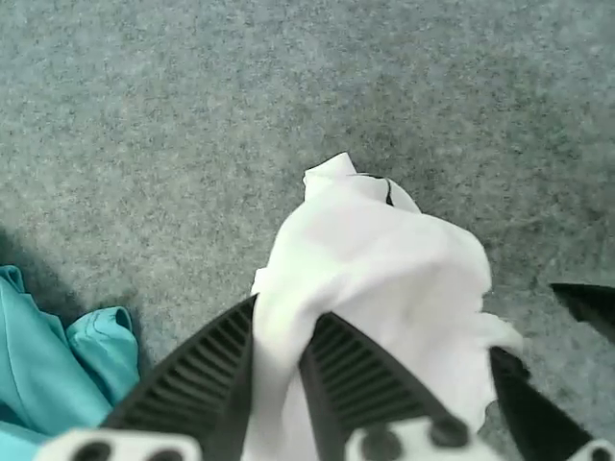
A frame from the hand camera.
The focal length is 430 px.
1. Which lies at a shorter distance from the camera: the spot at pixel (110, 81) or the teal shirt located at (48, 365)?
The teal shirt located at (48, 365).
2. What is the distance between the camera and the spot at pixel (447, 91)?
286 mm.
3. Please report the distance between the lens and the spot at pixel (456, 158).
280 mm.
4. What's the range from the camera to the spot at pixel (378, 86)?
288 mm.
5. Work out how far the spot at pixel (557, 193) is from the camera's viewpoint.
275 mm.
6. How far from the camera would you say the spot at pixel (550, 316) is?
267 mm.
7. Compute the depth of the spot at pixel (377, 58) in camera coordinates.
291 mm.
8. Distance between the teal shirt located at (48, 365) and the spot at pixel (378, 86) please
255 mm.
